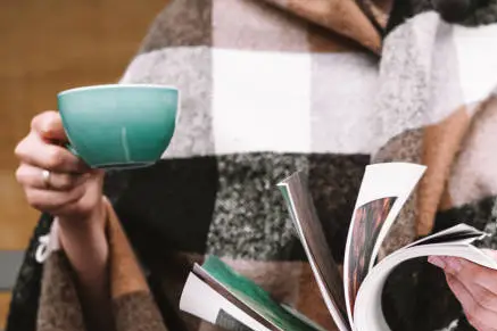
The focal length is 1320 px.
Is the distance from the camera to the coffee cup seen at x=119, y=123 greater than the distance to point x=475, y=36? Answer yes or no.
no
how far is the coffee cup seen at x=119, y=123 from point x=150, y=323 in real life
1.1 ft
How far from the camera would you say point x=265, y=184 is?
4.7 ft
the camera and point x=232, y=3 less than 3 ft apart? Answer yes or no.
no
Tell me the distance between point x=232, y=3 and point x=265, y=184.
0.7 ft
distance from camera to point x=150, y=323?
4.5 ft
